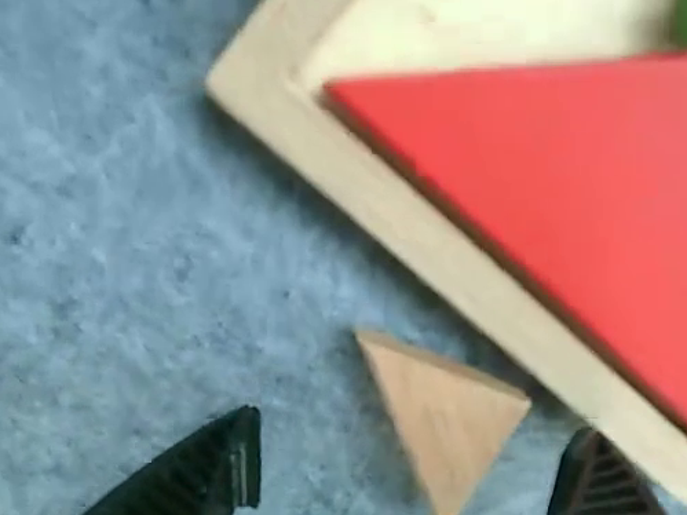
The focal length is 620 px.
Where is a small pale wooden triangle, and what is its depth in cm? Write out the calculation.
Pixel: (442, 413)
Endpoints: (395, 432), (508, 384)
Apparent span = √((508 − 395)² + (432 − 384)²) = 123 px
True span ≈ 2.2 cm
Depth = focal length × true span / apparent span = 620 × 2.2 / 123 = 11.1 cm
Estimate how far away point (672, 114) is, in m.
0.09
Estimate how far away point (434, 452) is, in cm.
11.5
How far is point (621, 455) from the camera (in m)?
0.10
